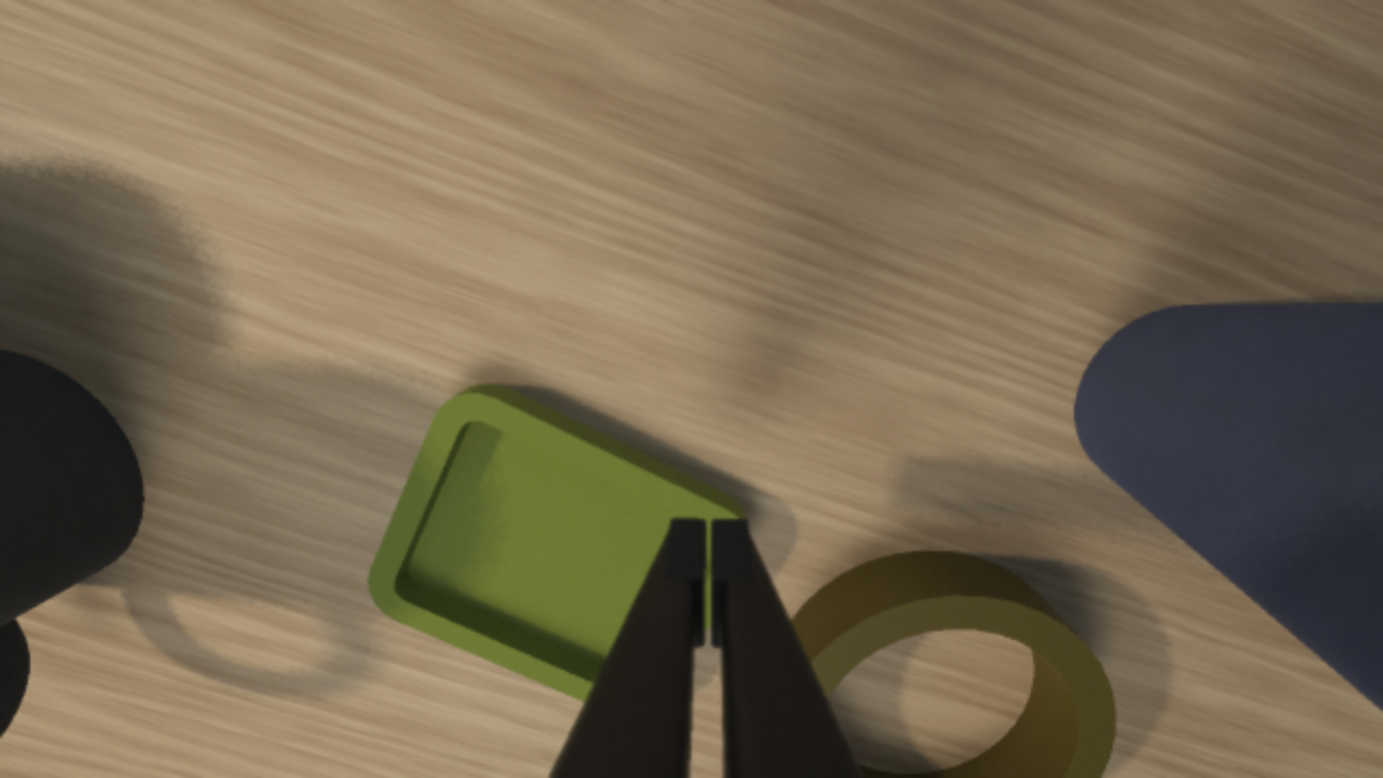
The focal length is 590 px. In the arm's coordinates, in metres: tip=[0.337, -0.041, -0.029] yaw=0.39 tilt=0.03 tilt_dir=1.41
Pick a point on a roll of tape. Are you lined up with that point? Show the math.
Roll of tape: pixel (971, 599)
Spot straight below the gripper: (707, 468)
Error right in the image ≈ 0.072 m
Error up in the image ≈ -0.028 m
Image right, in the arm's axes = (cos(yaw), sin(yaw)) = (cos(0.39), sin(0.39)) = (0.925, 0.380)
Image up, in the arm's axes = (-sin(yaw), cos(yaw)) = (-0.380, 0.925)
Move = error right * image right + error up * image up = 0.072 * (0.925, 0.380) + (-0.028) * (-0.380, 0.925) = (0.077, 0.001) m
Target = tip + move = (0.337, -0.041) + (0.077, 0.001) = (0.414, -0.040) m
Distance to move = sqrt(0.077^2 + 0.001^2) = 0.077 m
Lined up (within 0.02 m)? 0.077 >= 0.02, so no
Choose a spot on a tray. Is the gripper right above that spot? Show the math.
Tray: pixel (530, 537)
Spot straight below the gripper: (707, 468)
Error right in the image ≈ -0.054 m
Error up in the image ≈ -0.022 m
Image right, in the arm's axes = (cos(yaw), sin(yaw)) = (cos(0.39), sin(0.39)) = (0.925, 0.380)
Image up, in the arm's axes = (-sin(yaw), cos(yaw)) = (-0.380, 0.925)
Move = error right * image right + error up * image up = -0.054 * (0.925, 0.380) + (-0.022) * (-0.380, 0.925) = (-0.042, -0.041) m
Target = tip + move = (0.337, -0.041) + (-0.042, -0.041) = (0.295, -0.082) m
Distance to move = sqrt((-0.042)^2 + (-0.041)^2) = 0.059 m
Lined up (within 0.02 m)? 0.059 >= 0.02, so no
